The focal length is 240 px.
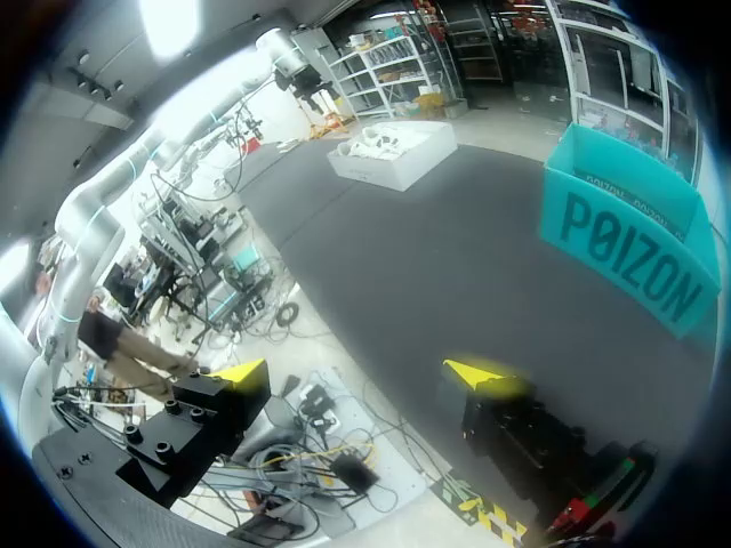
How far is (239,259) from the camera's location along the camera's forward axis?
2.235m

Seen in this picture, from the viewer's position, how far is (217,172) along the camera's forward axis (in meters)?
3.425

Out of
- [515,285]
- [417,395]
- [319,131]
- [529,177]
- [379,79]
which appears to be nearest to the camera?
[417,395]

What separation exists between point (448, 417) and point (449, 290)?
0.212m

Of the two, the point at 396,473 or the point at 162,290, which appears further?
the point at 162,290

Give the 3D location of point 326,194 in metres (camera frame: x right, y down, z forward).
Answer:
(-0.115, -0.296, 0.833)

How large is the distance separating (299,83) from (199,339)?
2.341 meters

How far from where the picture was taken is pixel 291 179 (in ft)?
3.737

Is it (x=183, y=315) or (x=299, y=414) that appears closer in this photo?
(x=299, y=414)

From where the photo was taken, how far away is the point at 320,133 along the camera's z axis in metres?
4.353

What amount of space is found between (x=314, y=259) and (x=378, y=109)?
187.46 inches

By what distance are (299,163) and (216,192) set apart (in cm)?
326.5

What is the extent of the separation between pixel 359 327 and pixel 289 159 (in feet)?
4.778

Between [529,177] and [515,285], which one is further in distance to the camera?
[529,177]

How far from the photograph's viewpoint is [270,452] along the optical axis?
2.656 ft

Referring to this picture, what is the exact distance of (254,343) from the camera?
1.651 m

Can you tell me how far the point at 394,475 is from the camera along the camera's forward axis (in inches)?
28.11

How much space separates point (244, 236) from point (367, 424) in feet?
9.351

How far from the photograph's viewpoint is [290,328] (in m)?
1.593

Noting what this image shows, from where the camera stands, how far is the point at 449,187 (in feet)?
1.855

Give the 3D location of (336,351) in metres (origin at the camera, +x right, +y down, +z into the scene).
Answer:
(-0.122, 0.421, 1.316)

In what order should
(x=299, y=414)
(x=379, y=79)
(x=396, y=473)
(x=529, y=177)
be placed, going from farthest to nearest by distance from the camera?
(x=379, y=79) → (x=299, y=414) → (x=396, y=473) → (x=529, y=177)

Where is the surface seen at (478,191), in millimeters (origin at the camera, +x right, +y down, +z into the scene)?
(295, -210, 514)
